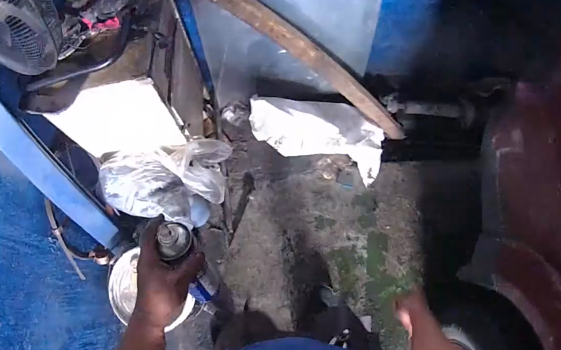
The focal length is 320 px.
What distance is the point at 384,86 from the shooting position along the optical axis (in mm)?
1447

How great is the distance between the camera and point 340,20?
1352 millimetres

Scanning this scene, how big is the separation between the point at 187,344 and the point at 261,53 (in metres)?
1.35

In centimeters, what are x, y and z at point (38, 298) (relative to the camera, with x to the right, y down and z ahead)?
(-72.3, 36.7, 69.3)

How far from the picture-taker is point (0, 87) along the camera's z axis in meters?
0.53

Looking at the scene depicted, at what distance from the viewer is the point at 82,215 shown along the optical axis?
0.87 meters

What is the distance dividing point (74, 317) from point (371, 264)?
4.015 ft

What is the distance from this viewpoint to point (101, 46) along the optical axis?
0.68 metres

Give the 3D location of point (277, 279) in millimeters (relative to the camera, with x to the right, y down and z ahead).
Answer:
(-7, 454, 1324)

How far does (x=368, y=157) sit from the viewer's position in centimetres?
149.4

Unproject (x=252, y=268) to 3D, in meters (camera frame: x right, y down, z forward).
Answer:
(-0.119, 0.409, 1.341)

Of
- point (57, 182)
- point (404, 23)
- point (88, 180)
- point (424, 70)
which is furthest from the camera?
point (424, 70)

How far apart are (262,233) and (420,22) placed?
121.5cm

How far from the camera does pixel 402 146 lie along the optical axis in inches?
62.05

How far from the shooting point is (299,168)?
1509mm

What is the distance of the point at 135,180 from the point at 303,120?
0.72 m

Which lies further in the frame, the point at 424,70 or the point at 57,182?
the point at 424,70

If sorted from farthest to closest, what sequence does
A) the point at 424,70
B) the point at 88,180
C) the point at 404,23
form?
the point at 424,70 > the point at 404,23 > the point at 88,180

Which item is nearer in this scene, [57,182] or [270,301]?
[57,182]

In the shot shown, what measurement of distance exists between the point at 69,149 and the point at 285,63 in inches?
39.99

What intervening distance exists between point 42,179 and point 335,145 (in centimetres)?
115.5

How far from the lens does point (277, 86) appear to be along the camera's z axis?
1497 millimetres
